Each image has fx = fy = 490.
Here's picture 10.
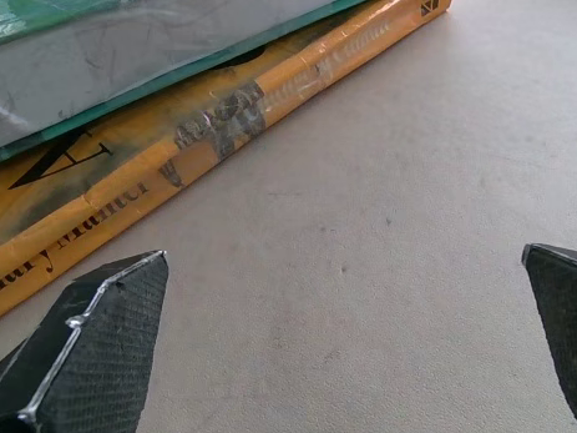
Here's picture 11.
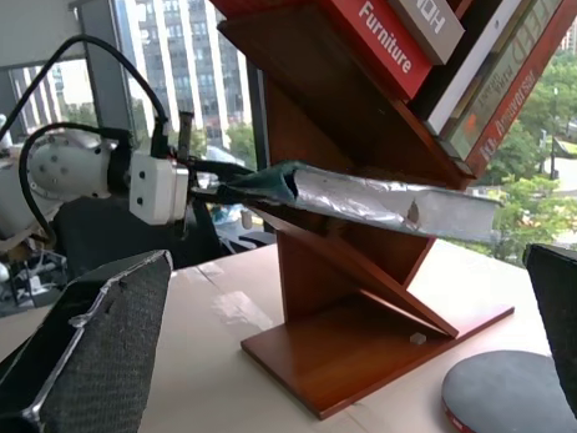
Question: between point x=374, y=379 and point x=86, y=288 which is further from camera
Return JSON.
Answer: {"value": "point x=374, y=379"}

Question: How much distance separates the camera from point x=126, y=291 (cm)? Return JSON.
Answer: {"value_cm": 8.1}

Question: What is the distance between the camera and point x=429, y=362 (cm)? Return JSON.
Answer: {"value_cm": 50.2}

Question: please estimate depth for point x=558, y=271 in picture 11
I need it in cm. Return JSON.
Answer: {"value_cm": 8.8}

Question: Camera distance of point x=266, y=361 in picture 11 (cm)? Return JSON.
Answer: {"value_cm": 51.2}

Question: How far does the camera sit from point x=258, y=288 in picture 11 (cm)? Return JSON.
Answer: {"value_cm": 70.2}

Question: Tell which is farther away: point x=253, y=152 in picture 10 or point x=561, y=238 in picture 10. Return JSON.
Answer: {"value": "point x=253, y=152 in picture 10"}

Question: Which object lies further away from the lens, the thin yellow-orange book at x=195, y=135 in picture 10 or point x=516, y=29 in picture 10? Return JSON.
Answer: {"value": "point x=516, y=29 in picture 10"}

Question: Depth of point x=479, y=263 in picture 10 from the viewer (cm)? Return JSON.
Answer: {"value_cm": 16.1}

